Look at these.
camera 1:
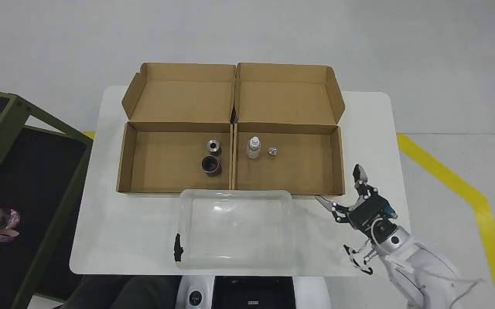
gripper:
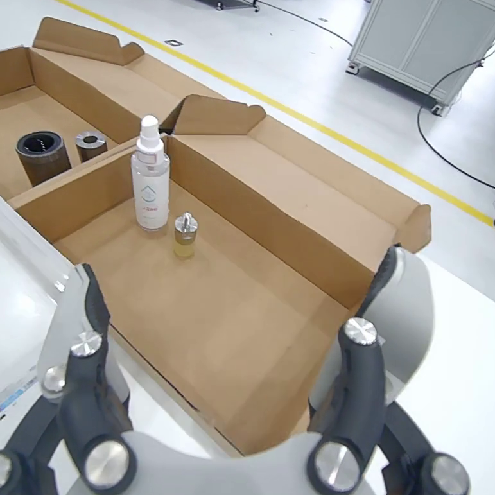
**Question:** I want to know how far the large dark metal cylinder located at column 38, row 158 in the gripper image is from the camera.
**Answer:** 0.335 meters.

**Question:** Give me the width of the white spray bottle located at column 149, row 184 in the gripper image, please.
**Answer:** 0.039 meters.

